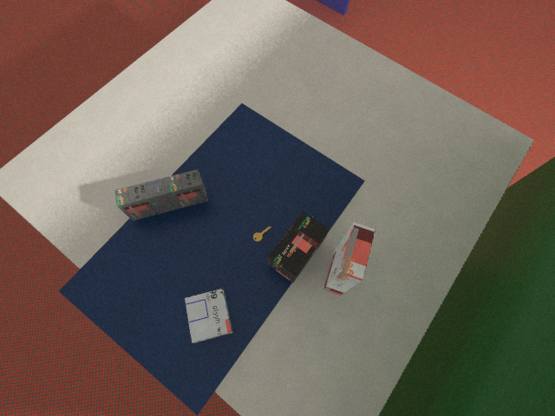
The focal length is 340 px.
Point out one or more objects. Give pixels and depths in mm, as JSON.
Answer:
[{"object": "box", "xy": [349, 259], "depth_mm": 558}]

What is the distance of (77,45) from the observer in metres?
2.13

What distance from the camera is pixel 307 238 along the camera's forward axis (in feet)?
2.24

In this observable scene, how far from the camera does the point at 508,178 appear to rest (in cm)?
83.4

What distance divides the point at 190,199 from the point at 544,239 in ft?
2.37

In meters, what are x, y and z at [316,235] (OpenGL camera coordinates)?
(0.079, -0.055, -0.686)

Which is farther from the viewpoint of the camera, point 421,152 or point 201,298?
point 421,152

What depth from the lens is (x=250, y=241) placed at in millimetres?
753

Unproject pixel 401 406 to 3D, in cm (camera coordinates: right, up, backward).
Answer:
(27.2, -43.7, -75.3)

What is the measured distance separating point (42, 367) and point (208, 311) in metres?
1.26

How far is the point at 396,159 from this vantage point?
2.773 feet

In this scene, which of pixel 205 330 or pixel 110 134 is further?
pixel 110 134

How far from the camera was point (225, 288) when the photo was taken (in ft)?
2.34

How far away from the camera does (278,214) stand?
77.9 centimetres

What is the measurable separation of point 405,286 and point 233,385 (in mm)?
402

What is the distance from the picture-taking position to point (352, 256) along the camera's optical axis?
560 mm

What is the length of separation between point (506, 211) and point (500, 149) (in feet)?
0.62

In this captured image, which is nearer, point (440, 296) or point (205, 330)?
point (205, 330)
